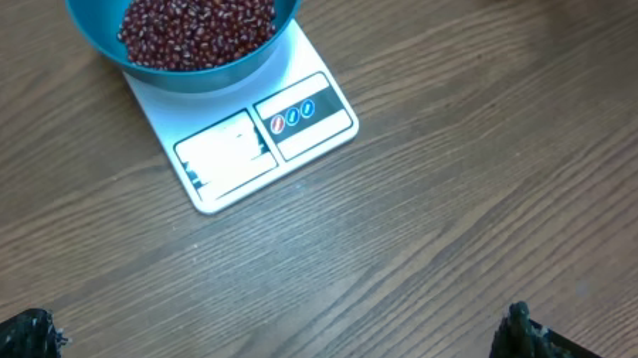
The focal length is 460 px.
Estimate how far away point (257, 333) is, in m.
0.347
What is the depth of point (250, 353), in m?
0.342
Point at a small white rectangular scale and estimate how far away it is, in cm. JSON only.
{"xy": [241, 132], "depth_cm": 37.4}
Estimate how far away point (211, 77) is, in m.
0.319
